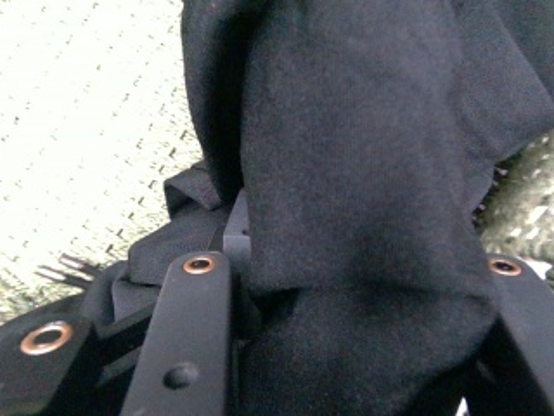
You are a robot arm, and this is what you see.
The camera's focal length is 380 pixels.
* **estimated depth of the spot at (201,305):** 7 cm
* **distance from camera to the bunched black cloth garment near (354,174):** 7 cm
* **distance from camera to the spot at (438,318):** 6 cm
* **the spot at (390,224) distance from lens:** 6 cm
